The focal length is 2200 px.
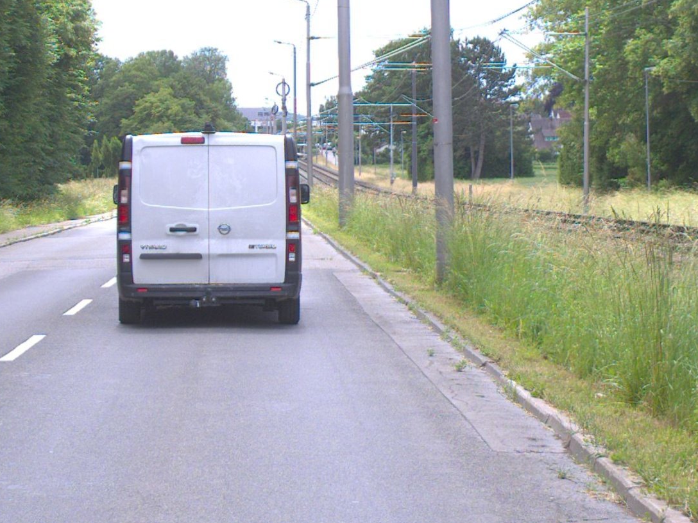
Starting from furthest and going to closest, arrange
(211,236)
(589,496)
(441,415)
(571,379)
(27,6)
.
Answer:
1. (27,6)
2. (211,236)
3. (571,379)
4. (441,415)
5. (589,496)

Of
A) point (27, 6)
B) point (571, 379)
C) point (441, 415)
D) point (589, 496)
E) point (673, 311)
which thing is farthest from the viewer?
point (27, 6)

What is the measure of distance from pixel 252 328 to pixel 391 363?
3.98 m

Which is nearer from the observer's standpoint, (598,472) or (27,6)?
(598,472)

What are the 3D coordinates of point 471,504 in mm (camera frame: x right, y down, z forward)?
(577, 1137, 10407)

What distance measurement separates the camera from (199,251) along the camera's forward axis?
2089 centimetres

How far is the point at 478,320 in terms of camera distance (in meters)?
21.7

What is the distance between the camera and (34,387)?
15.4m

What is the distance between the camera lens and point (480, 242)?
24906 mm

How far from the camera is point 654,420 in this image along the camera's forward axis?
12946mm

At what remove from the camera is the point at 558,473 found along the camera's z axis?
453 inches

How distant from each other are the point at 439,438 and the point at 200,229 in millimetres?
8407

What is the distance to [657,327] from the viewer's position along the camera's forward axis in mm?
13699

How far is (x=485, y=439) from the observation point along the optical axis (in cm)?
1286

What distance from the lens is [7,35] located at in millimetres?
73779

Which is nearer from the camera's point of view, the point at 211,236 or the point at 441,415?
the point at 441,415

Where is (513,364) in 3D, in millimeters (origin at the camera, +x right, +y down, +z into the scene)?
(1299, 806, 17437)

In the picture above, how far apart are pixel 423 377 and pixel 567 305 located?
92.3 inches

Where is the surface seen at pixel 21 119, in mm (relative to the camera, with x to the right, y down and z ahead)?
(-11874, -5129, 79347)

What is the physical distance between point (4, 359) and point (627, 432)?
7238mm

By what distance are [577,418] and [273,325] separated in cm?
911

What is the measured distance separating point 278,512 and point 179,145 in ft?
36.8

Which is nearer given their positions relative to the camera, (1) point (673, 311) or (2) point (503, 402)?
(1) point (673, 311)
